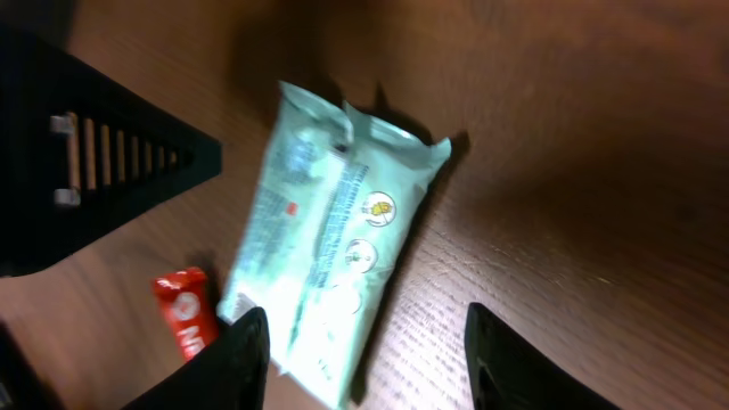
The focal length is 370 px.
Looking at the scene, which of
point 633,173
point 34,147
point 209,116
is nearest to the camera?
point 34,147

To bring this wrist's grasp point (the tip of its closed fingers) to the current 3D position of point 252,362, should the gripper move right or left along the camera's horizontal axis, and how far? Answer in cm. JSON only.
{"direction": "left", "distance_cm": 2.7}

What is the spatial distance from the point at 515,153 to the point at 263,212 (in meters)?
0.110

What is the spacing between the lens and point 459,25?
14.6 cm

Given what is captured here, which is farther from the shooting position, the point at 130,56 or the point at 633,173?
the point at 130,56

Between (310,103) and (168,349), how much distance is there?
0.191 m

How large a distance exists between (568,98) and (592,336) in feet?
0.271

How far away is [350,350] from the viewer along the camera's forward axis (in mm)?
150

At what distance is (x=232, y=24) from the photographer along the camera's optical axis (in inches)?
8.15

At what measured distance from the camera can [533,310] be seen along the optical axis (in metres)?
0.134

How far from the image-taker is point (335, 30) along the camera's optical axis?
174 millimetres

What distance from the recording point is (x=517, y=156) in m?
0.137

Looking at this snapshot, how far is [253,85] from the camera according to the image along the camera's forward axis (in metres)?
0.200

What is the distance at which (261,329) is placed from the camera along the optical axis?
0.099 metres

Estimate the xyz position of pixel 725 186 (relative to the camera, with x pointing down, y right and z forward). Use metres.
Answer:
(-0.005, 0.108, 0.109)

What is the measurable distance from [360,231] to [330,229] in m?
0.013

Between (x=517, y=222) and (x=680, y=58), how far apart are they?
0.230 ft

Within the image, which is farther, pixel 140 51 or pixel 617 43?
pixel 140 51

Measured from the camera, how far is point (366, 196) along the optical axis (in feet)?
0.463

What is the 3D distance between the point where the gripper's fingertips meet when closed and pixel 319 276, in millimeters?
61

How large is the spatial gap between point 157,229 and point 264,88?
12.3 cm

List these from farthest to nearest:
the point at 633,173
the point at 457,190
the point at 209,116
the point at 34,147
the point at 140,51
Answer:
the point at 140,51 → the point at 209,116 → the point at 457,190 → the point at 633,173 → the point at 34,147

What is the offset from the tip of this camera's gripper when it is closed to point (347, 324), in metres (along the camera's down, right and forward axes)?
(0.014, -0.005, 0.054)

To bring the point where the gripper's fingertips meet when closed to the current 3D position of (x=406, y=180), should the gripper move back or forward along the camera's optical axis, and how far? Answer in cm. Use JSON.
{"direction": "forward", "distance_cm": 4.3}

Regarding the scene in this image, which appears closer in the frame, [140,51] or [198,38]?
[198,38]

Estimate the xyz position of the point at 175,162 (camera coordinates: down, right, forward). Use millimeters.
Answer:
(-16, -74, 147)

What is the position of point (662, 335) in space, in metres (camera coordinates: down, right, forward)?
(0.042, 0.096, 0.116)
